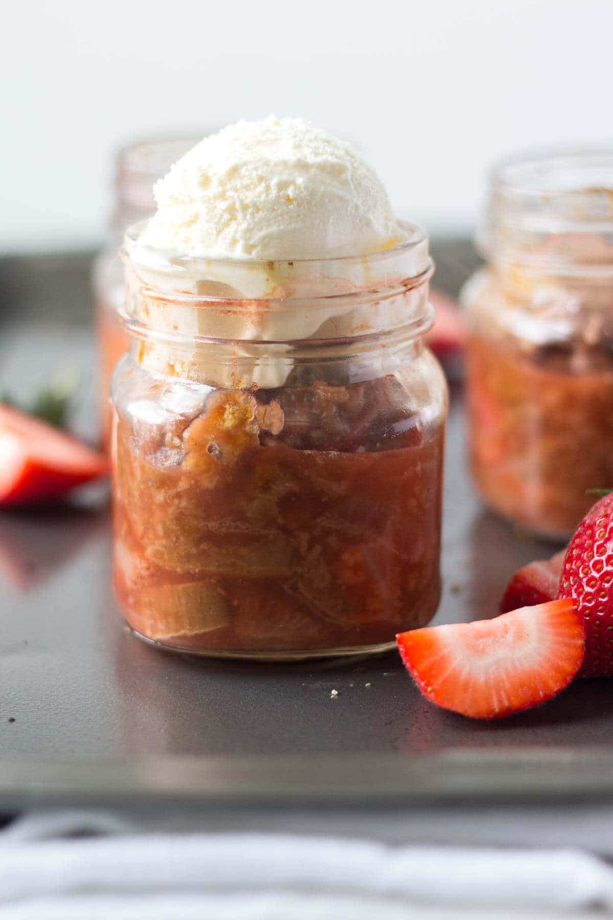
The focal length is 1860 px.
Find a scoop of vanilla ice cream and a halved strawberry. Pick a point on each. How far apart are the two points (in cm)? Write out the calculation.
Scoop of vanilla ice cream: at (265, 252), depth ≈ 37.3 cm
Halved strawberry: at (497, 659), depth ≈ 37.3 cm
Gap in the image plane ≈ 9.4 cm
Depth gap = 37.3 − 37.3 = 0.0 cm
Total distance = √(gap in the image plane² + depth gap²) = √(9.4² + 0.0²) = 9.4 cm
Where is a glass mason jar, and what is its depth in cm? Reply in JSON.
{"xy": [278, 455], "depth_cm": 37.7}
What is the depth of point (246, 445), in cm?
37.7
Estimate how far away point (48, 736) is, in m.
0.378
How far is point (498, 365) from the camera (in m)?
0.474
